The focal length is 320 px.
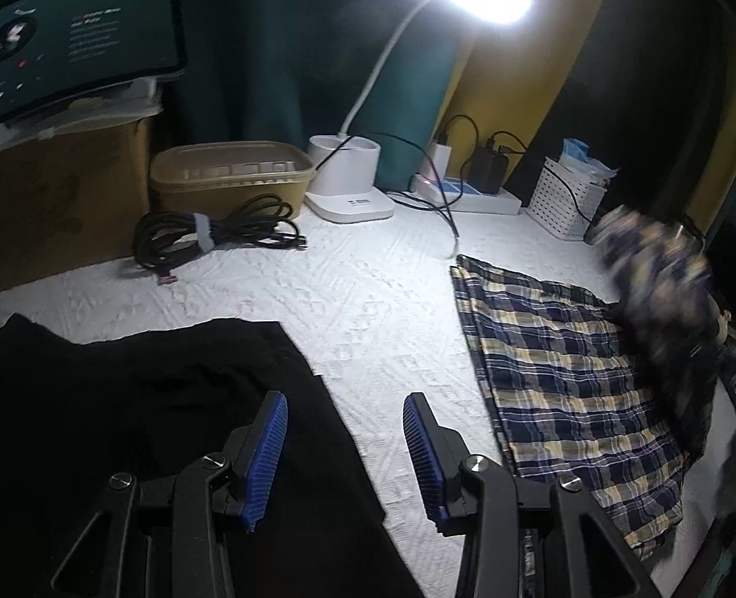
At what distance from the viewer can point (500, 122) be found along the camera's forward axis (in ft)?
1.321

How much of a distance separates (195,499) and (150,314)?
174 millimetres

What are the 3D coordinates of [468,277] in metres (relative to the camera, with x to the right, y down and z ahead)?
(0.091, -0.020, 0.283)

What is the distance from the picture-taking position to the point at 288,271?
25.3 centimetres

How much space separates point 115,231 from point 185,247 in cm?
6.6

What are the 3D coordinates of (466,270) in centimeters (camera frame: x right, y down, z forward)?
(9.3, -2.8, 29.2)

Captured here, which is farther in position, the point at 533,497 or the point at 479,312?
the point at 479,312

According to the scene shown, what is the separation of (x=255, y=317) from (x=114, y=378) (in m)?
0.103

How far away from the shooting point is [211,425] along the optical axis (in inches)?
5.14

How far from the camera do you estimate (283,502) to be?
118 mm

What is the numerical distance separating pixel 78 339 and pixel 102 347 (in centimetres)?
3.7

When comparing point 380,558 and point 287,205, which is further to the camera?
point 287,205

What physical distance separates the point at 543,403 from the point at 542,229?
0.373 m

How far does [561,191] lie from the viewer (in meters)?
0.436

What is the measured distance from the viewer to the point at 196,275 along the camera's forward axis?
22.4cm

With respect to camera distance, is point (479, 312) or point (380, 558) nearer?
point (380, 558)

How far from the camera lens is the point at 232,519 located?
5.6cm

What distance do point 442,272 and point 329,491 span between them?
22.9cm

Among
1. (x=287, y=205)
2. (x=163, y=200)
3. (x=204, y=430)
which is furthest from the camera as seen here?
(x=287, y=205)

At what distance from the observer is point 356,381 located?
0.624ft

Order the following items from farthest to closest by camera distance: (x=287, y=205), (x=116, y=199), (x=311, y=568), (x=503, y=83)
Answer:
(x=503, y=83), (x=287, y=205), (x=116, y=199), (x=311, y=568)

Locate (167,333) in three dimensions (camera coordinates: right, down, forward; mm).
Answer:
(-117, 19, 162)

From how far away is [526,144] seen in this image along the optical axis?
0.437 m
